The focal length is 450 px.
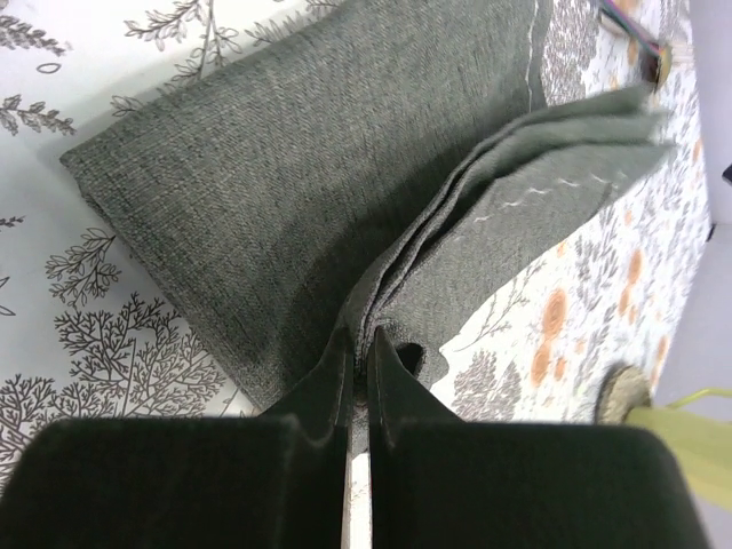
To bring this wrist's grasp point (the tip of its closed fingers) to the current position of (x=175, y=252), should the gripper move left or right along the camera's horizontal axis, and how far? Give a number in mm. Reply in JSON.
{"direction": "left", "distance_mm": 58}

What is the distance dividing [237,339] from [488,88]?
0.580ft

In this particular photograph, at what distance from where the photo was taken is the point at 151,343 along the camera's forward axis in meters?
0.146

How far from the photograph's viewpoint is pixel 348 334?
0.440 feet

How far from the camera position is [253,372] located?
6.51 inches

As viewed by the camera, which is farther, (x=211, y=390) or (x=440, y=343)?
(x=440, y=343)

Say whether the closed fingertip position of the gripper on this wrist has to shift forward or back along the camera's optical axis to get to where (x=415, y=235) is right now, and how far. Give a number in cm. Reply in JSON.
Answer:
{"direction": "forward", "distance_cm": 3.2}

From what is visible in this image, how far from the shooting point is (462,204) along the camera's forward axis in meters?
0.206

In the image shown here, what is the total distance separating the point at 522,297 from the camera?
0.309 metres

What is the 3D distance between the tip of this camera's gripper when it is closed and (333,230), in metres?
0.050

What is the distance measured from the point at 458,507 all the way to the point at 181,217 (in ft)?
0.424

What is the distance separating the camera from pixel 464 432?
0.107 feet

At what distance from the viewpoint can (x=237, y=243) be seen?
151 mm

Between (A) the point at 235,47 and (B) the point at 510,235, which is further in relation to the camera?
(B) the point at 510,235

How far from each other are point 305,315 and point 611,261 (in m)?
0.351

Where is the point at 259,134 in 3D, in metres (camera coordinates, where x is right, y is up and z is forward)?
(-0.036, 0.048, 0.150)

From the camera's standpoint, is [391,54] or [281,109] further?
[391,54]

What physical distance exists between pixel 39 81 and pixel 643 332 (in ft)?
1.940

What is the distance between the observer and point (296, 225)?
16.7 centimetres

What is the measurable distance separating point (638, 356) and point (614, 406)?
0.093m

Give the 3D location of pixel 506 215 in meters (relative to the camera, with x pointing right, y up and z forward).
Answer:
(0.071, 0.033, 0.228)

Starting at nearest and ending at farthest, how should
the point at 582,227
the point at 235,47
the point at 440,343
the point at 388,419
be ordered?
the point at 388,419, the point at 235,47, the point at 440,343, the point at 582,227

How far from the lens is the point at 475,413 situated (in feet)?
0.957

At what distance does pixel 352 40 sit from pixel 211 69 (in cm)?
5.6

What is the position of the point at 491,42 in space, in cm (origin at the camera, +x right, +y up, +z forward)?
(6.3, 11.9, 22.4)

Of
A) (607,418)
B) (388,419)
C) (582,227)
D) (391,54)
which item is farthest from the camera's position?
(607,418)

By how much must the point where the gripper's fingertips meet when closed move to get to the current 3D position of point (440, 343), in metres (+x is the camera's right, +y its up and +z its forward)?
(0.039, -0.014, 0.081)
